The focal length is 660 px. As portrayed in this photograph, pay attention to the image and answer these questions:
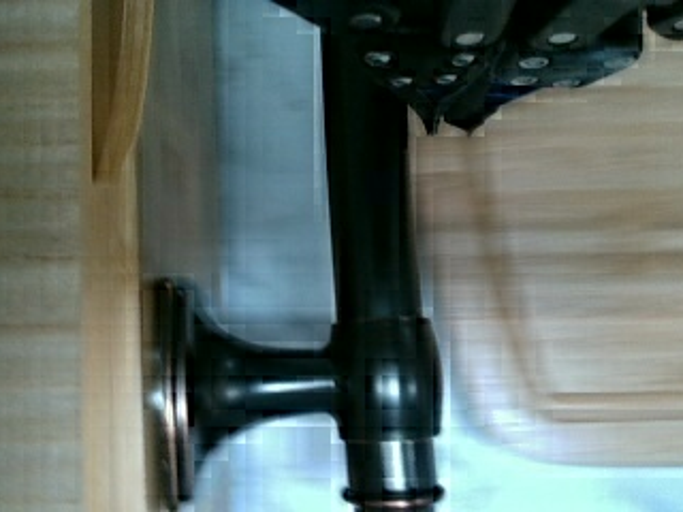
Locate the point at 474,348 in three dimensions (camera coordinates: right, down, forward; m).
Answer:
(0.046, 0.032, 0.229)

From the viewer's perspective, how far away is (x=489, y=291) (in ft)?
0.759

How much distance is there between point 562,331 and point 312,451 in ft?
0.310

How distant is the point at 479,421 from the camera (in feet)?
0.743

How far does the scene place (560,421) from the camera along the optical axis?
22.5 cm

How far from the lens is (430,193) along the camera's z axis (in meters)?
0.236

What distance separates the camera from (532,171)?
9.33 inches

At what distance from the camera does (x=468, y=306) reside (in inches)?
9.09

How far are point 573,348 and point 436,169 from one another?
7.7 centimetres

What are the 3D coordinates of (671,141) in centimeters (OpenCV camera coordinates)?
(11.6, -4.0, 23.8)

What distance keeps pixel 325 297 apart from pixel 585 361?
0.299ft

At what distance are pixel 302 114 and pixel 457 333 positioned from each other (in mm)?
97

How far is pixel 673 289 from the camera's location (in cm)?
23.1

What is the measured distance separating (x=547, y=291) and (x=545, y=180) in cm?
3.9

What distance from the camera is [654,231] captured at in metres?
0.234

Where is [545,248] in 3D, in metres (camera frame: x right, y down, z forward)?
(0.071, -0.003, 0.233)

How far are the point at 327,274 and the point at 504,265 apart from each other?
62 millimetres

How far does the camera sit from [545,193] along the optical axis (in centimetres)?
23.6
